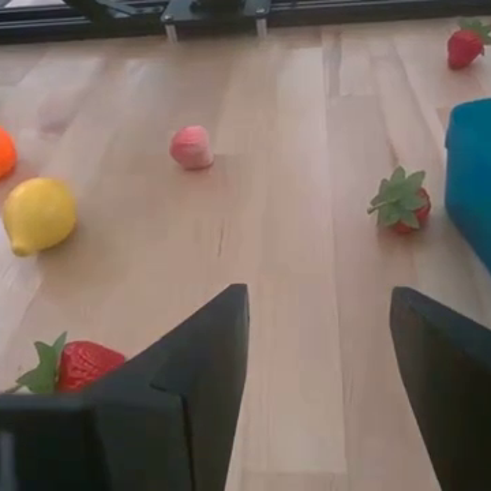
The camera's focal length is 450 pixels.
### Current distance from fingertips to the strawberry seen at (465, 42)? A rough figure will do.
40 centimeters

